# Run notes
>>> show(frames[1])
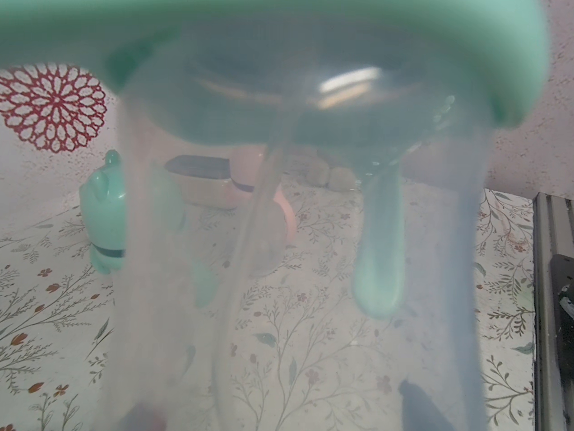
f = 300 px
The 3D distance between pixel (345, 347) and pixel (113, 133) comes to 59.5 centimetres.
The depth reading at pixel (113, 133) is 63.0 centimetres.
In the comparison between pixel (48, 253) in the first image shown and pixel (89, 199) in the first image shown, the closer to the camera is pixel (89, 199) in the first image shown.
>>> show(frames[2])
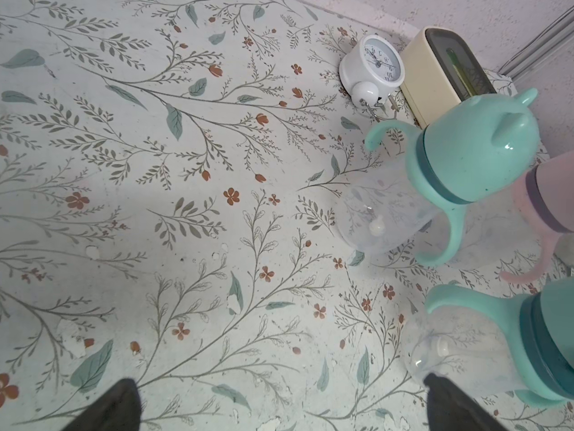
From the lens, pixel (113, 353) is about 21.1 centimetres away.
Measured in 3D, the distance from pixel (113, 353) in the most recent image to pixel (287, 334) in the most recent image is 13.2 centimetres.
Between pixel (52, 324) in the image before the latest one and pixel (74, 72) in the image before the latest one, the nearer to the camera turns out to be pixel (52, 324) in the image before the latest one.
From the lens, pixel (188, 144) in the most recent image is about 29.4 centimetres away.
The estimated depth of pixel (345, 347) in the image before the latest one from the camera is 32.2 centimetres.
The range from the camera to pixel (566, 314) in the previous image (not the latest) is 33.5 centimetres.
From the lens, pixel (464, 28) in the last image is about 62.1 centimetres away.
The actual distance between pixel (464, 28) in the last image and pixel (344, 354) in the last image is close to 66.6 centimetres.
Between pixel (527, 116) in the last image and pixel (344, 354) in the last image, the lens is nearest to pixel (527, 116) in the last image.
